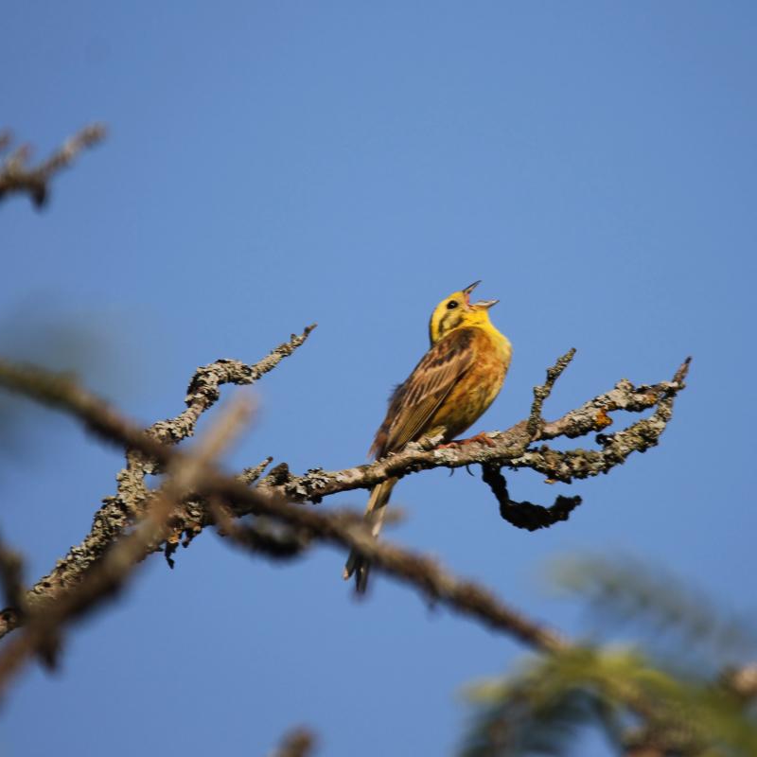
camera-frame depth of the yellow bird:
95.7 cm.
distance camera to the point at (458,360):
98.4 cm.
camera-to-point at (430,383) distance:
96.3 cm.
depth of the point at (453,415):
96.5 cm.
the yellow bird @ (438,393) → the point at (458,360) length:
3.4 cm.
